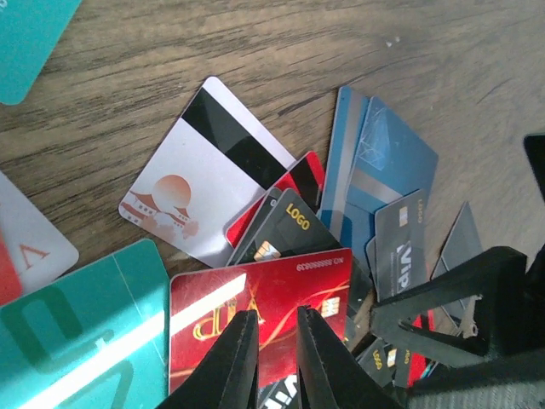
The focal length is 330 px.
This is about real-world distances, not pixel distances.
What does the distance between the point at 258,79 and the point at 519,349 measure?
0.565ft

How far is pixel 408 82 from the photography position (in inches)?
7.21

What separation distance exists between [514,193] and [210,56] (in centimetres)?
34.8

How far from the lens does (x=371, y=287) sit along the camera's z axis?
18.9 centimetres

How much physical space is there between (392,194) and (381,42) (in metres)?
0.079

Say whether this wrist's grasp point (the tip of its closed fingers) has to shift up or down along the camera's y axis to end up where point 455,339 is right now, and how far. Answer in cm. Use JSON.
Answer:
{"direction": "down", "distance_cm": 3.3}

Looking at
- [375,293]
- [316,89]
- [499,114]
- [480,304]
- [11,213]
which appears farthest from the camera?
[499,114]

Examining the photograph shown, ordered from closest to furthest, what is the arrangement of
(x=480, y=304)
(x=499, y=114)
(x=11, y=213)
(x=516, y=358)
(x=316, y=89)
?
(x=11, y=213)
(x=516, y=358)
(x=316, y=89)
(x=480, y=304)
(x=499, y=114)

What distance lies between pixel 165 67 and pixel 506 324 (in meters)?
0.182

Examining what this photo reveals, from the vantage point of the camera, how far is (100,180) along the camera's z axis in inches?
3.68

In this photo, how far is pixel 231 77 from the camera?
115 millimetres

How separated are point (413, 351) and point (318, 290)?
0.205 ft

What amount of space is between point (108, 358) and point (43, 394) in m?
0.017

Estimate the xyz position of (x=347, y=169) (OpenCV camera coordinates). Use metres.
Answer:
(0.034, -0.018, 0.158)

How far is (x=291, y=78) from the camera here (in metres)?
0.132

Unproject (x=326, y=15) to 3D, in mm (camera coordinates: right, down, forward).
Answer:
(21, -80, 139)

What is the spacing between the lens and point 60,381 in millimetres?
92

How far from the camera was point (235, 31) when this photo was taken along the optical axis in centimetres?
11.3

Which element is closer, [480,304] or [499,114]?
[480,304]

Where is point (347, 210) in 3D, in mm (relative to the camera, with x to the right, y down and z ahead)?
(34, 1, 161)

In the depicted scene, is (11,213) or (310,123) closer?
(11,213)

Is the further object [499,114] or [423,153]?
[499,114]

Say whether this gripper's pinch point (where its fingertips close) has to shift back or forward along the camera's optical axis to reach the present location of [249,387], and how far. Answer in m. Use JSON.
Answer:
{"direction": "back", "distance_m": 0.017}

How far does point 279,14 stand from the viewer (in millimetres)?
124

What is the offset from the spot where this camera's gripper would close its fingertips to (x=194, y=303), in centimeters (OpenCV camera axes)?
(-2.8, -0.2, 1.8)

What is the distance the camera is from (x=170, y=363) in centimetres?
11.0

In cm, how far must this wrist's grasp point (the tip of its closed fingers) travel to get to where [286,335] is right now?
4.8
